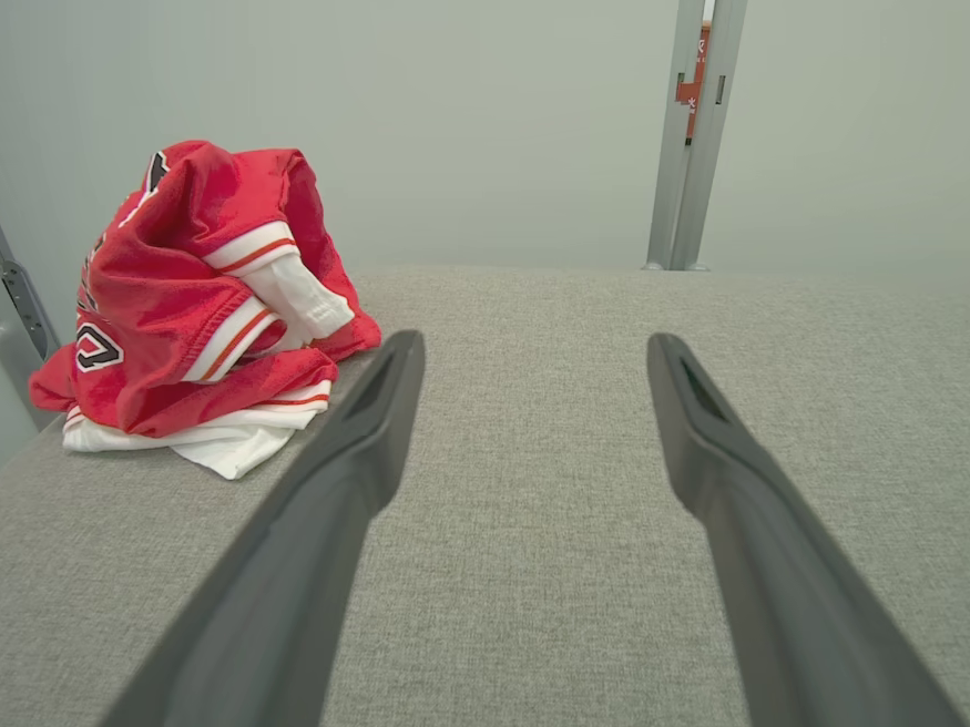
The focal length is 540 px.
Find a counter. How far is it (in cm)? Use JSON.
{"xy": [530, 605], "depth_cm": 21.0}
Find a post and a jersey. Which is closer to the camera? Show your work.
Post: at (710, 109), depth ≈ 70.2 cm
Jersey: at (185, 294), depth ≈ 25.4 cm
Comparison: 25.4 < 70.2
Answer: jersey
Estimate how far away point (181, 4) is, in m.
0.643
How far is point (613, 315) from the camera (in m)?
0.396
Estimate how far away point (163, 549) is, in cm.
23.3
